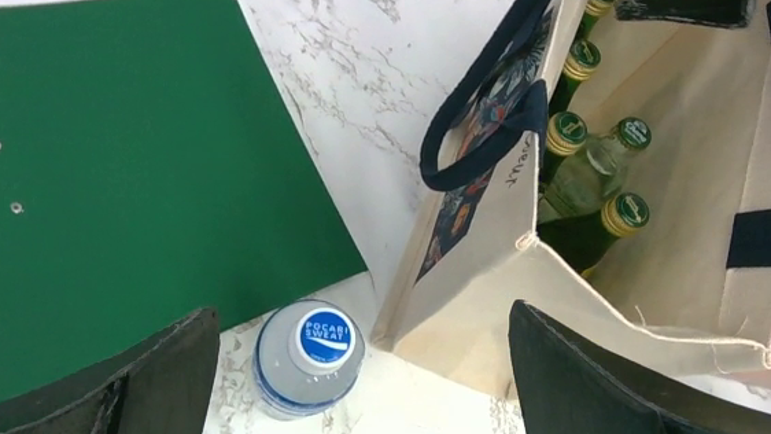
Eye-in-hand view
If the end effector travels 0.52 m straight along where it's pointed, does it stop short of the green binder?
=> No
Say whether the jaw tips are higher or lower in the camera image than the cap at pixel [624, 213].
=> Lower
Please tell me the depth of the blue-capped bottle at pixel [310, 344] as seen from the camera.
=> 0.253 m
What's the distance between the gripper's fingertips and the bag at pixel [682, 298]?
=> 0.250 m
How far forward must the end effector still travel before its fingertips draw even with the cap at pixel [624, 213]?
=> 0.160 m
